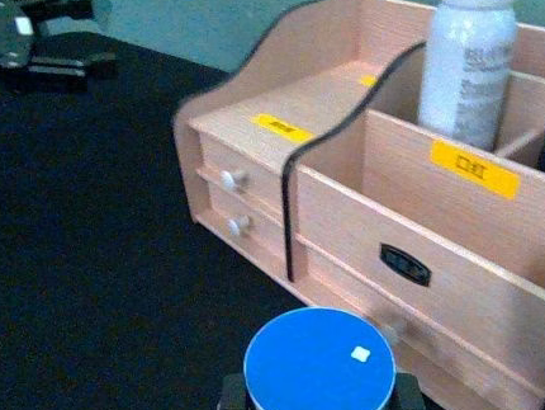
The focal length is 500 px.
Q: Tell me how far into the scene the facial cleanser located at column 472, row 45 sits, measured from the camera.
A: 24.4 centimeters
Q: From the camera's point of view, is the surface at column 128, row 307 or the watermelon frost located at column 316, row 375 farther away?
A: The surface at column 128, row 307
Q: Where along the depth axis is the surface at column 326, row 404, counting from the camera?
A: 14.2 centimeters
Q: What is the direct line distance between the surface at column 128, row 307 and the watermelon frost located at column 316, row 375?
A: 20.3 centimeters
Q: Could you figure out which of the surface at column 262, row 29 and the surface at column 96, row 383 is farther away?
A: The surface at column 262, row 29
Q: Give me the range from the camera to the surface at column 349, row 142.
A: 29.6 centimeters
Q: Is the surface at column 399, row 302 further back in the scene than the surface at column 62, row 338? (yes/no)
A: No
